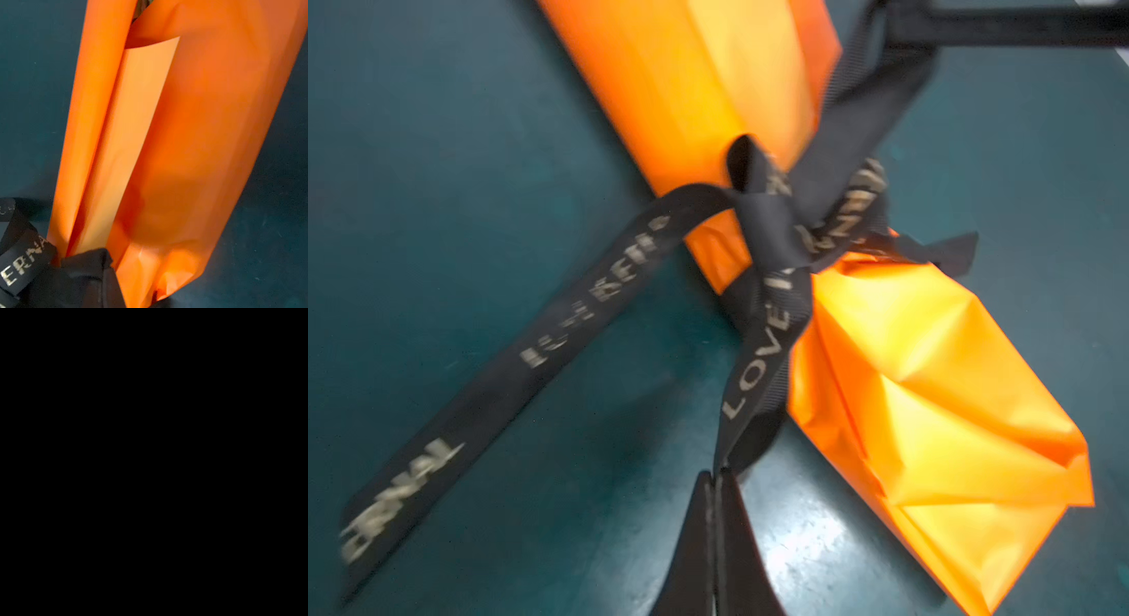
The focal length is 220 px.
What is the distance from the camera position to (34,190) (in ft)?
0.695

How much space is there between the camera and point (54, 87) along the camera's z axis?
0.754ft

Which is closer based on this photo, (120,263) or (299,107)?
(120,263)

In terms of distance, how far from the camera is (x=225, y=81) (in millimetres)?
149

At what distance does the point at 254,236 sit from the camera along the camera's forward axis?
0.191 m

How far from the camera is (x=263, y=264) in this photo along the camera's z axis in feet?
0.615

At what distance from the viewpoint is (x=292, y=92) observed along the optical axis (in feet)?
0.679

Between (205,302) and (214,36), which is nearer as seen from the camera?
(214,36)

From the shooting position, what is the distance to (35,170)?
0.707 feet

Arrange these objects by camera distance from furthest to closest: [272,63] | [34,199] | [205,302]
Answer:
1. [34,199]
2. [205,302]
3. [272,63]

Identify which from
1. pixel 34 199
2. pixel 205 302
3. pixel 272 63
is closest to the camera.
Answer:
pixel 272 63

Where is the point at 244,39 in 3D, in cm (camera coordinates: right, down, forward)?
(5.0, -6.3, 14.8)

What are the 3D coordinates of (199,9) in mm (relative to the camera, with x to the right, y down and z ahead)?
(26, -87, 154)

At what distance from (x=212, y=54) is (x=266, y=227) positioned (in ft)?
0.414

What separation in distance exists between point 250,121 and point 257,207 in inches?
2.93

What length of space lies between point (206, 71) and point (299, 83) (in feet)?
0.320

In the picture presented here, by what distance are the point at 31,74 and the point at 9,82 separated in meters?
0.033

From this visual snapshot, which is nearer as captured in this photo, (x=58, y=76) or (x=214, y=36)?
(x=214, y=36)

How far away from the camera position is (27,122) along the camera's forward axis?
22.6cm

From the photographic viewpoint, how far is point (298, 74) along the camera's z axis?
0.209 metres

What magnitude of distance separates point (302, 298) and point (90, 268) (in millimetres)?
160

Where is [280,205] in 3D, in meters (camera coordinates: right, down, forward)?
(0.089, 0.037, 0.194)

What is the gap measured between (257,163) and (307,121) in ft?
0.149
